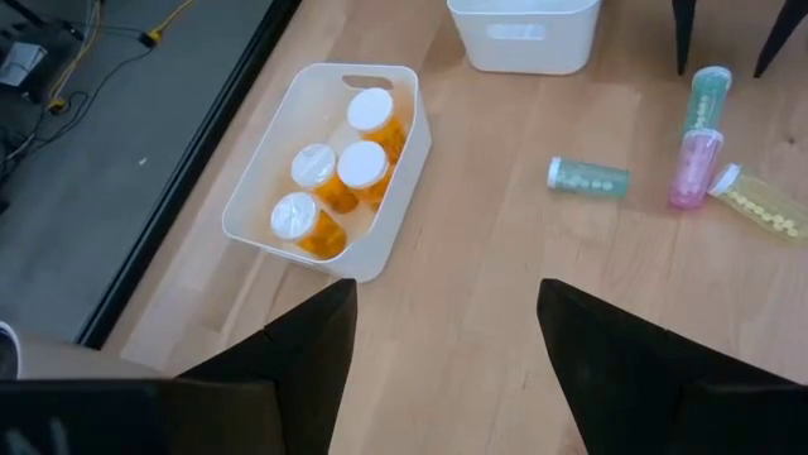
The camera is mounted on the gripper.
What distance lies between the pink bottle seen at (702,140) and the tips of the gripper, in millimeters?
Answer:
Something like 328 millimeters.
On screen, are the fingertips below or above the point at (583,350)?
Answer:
The fingertips appear above the point at (583,350) in the photo.
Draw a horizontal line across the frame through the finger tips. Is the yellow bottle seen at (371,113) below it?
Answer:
No.
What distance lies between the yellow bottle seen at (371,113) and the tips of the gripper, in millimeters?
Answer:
Something like 305 millimeters.
